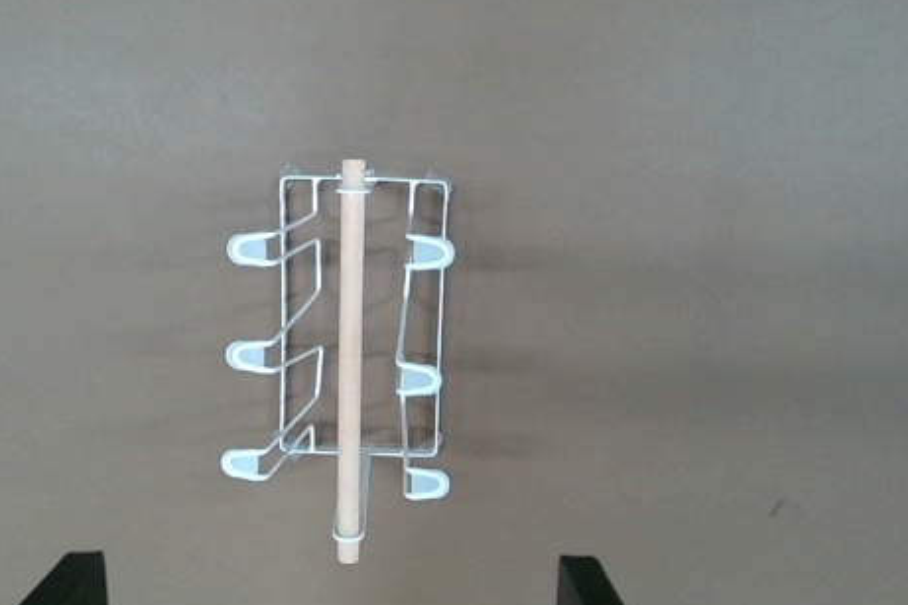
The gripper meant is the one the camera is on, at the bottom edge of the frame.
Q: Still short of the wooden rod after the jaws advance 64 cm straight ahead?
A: no
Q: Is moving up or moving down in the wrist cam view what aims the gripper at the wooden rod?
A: Needs to go up.
